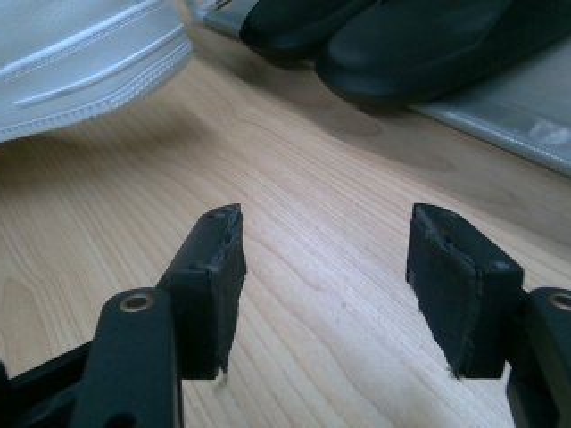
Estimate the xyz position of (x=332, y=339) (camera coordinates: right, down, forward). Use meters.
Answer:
(0.020, 0.054, 0.164)

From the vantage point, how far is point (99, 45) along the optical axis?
198 millimetres

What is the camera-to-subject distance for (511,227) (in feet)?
0.564

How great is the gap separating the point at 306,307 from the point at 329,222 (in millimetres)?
48

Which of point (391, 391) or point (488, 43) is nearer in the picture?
point (391, 391)

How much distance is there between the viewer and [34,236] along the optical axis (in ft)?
0.849

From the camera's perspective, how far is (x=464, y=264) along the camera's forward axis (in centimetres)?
7.1

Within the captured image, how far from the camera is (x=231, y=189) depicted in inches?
9.23

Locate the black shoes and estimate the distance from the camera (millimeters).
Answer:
[416,41], 209 millimeters

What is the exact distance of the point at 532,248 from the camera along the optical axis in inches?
6.44

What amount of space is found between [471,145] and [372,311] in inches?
4.25

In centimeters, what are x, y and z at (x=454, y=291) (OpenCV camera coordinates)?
(3.3, 1.5, 7.5)

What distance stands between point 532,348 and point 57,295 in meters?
0.235

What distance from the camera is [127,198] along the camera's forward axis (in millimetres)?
255

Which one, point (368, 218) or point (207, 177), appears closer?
point (368, 218)

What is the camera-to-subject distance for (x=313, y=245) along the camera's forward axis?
195mm

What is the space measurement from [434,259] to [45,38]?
0.211 m

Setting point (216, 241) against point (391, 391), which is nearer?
point (216, 241)
